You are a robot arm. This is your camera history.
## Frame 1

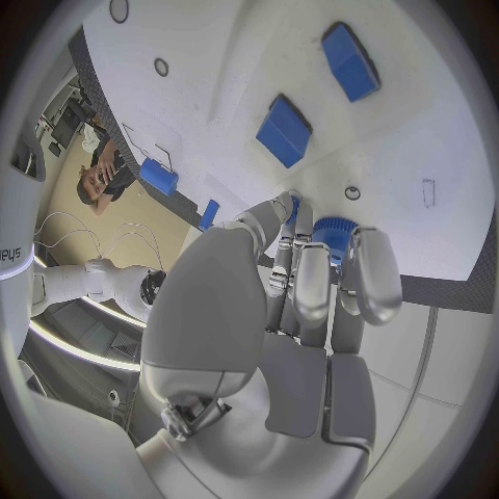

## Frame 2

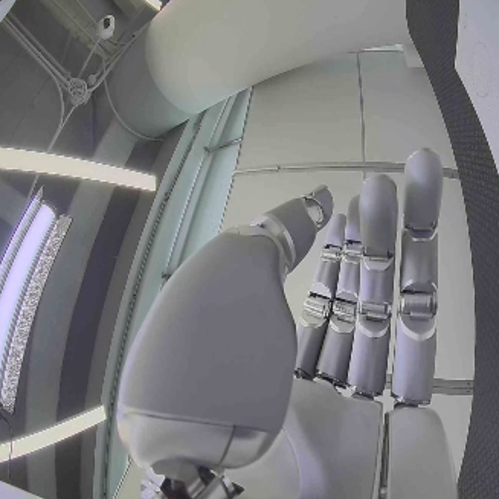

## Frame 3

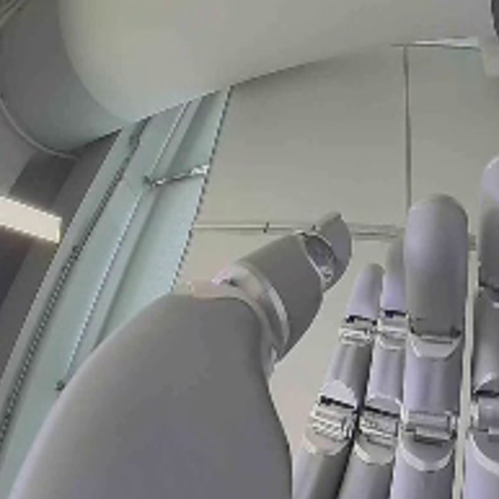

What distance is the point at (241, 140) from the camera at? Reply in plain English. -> I'd say 66.6 in.
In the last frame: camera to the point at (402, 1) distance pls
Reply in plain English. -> Somewhere near 42.6 in.
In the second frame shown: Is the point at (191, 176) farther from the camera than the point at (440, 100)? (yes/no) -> yes
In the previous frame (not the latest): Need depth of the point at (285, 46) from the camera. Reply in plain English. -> Close to 41.5 in.
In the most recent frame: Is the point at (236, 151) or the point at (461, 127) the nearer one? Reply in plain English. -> Looks like the point at (461, 127).
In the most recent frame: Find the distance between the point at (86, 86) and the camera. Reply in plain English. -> Its depth is about 62.5 in.
